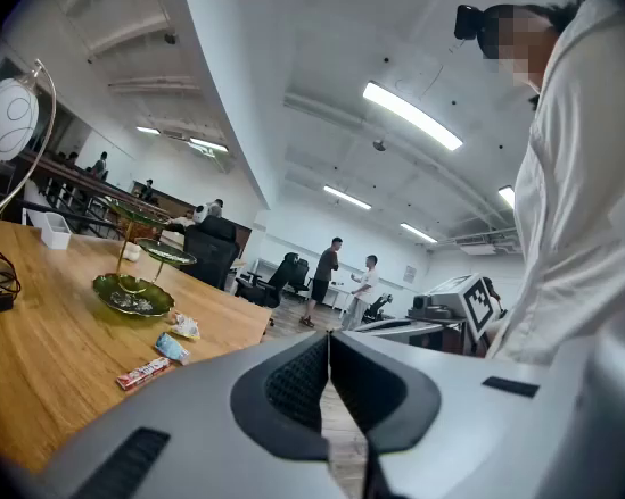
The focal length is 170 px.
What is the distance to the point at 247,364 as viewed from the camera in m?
0.064

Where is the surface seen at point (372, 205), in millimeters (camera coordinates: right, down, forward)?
(1696, -1262, 4602)

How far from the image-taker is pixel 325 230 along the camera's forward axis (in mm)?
5049

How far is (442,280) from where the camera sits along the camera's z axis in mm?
4485

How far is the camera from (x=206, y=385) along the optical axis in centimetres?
4.6

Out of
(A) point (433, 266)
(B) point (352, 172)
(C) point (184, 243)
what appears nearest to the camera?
(C) point (184, 243)

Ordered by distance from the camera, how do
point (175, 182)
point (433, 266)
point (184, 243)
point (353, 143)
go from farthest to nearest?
point (433, 266) → point (175, 182) → point (353, 143) → point (184, 243)

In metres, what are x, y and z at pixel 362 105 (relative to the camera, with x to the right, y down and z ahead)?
(0.727, -2.193, 2.079)

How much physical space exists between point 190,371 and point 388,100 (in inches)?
84.43

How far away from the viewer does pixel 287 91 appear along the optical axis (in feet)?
7.238

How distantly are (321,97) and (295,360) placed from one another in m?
3.239

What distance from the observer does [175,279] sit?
702mm

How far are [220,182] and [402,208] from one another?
5.267 m

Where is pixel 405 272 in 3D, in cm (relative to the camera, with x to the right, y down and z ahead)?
(306.6, 75.9, 518.5)

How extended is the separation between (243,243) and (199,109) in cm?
361.1

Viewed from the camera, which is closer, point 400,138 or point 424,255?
point 400,138

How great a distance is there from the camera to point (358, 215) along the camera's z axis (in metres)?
5.165

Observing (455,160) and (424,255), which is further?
(424,255)

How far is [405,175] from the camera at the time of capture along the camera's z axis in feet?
10.205

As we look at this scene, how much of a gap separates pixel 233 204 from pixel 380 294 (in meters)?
5.192

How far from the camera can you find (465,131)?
1485 mm

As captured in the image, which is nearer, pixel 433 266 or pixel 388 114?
pixel 388 114

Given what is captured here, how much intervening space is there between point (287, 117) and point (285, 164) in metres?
1.455
